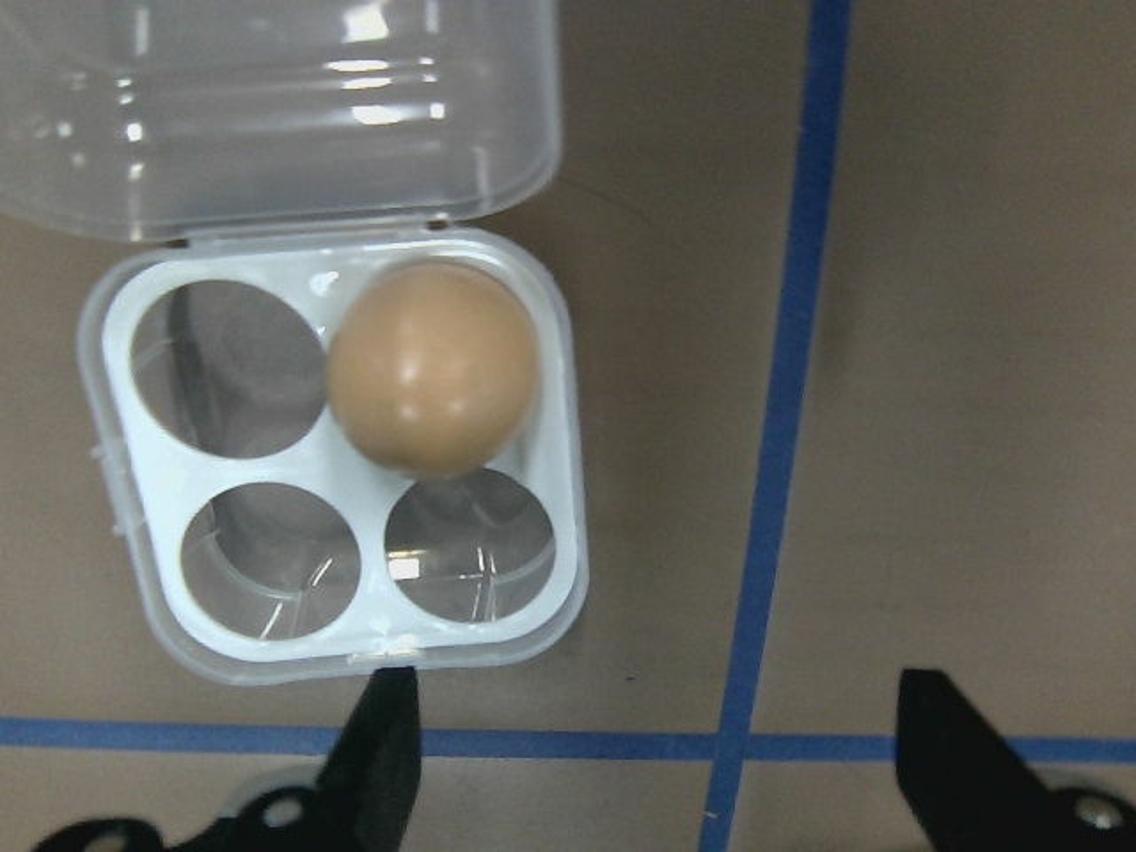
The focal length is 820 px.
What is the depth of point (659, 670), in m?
0.246
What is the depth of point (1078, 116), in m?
0.207
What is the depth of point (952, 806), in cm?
11.8
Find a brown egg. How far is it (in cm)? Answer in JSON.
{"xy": [435, 355], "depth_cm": 15.8}
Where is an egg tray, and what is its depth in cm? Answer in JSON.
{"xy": [164, 480], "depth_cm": 18.9}
